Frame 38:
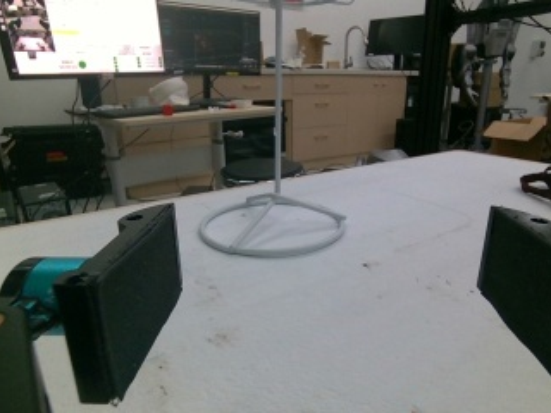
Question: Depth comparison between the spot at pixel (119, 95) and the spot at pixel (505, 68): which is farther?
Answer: spot at pixel (505, 68)

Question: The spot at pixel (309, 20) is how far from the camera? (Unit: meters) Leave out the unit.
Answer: 3.29

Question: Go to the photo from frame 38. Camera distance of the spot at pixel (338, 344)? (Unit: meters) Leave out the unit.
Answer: 0.20

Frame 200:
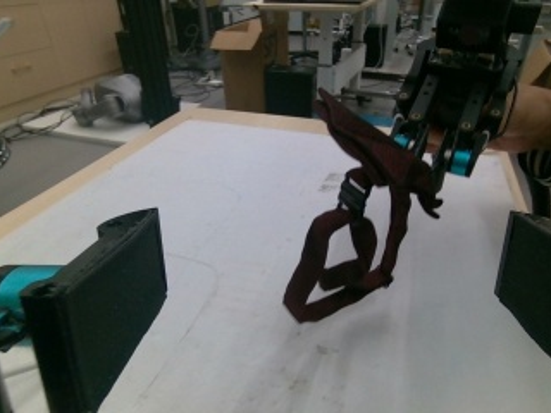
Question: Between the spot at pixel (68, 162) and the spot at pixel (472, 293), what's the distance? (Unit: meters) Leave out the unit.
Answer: 2.14

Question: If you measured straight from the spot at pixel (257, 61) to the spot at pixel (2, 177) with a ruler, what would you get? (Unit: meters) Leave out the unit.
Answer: 1.47

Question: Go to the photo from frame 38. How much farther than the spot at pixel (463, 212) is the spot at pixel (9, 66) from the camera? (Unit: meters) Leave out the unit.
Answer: 1.01

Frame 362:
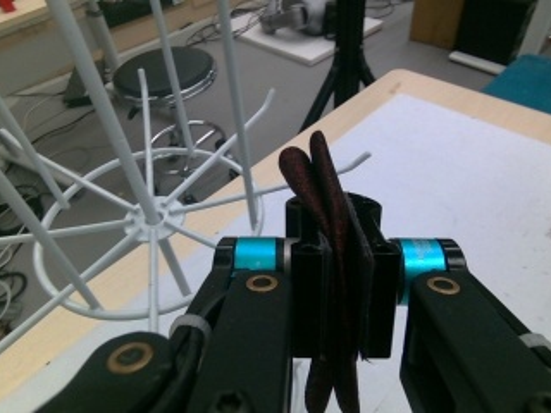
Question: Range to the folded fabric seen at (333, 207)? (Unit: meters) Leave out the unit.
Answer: 0.09

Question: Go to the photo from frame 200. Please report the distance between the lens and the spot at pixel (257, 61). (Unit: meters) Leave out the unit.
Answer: 2.22

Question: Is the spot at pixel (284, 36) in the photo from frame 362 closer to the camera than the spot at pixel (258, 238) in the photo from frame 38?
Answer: No.

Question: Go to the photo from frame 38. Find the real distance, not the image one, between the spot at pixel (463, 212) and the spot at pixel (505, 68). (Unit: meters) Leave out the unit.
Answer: 3.76

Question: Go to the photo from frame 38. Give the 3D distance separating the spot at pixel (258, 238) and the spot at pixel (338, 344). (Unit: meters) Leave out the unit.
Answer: 0.15

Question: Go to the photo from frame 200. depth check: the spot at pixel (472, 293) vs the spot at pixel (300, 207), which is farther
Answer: spot at pixel (300, 207)

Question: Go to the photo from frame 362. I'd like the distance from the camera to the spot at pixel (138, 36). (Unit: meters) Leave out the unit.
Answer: 2.38

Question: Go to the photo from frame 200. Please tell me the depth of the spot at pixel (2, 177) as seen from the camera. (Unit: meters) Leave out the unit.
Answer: 1.89

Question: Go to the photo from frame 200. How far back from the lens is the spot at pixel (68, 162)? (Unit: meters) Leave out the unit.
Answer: 2.02

